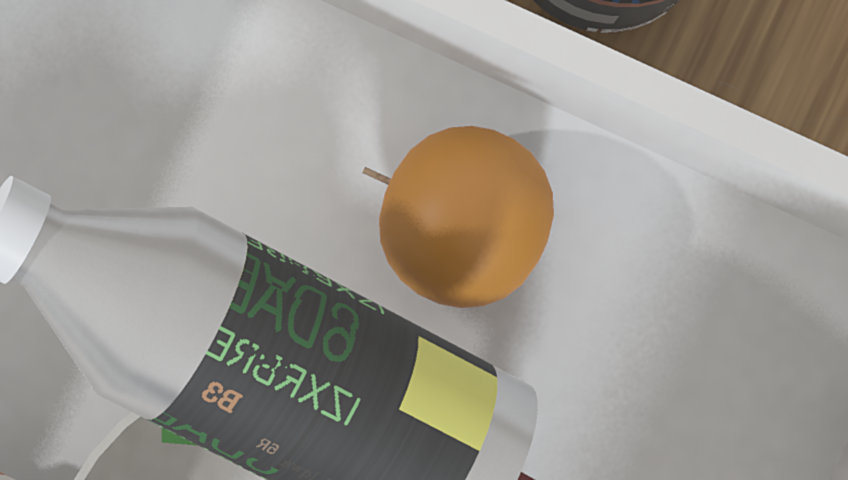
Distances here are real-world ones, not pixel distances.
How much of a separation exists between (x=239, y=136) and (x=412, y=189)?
3.39 inches

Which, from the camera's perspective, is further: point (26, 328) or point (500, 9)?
point (26, 328)

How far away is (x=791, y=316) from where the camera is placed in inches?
40.00

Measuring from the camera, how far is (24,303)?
3.333ft

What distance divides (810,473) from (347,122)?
210mm

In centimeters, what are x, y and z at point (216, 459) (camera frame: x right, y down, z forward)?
(-7.4, 7.8, 100.5)

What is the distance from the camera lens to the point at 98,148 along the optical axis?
1016 mm

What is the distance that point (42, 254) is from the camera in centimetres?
84.2

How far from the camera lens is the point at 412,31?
0.97m

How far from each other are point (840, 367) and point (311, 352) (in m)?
0.25

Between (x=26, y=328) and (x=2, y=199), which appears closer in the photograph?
(x=2, y=199)

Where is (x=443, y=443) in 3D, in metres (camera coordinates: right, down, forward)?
(0.006, 0.062, 0.860)

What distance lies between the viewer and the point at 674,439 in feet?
3.33

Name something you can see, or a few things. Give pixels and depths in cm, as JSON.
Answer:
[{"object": "bottle", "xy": [258, 349], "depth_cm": 84.2}]

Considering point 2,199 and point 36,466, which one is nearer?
point 2,199

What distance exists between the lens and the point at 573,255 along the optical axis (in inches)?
40.01

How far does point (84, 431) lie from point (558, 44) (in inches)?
10.46

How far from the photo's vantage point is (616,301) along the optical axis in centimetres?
101.6
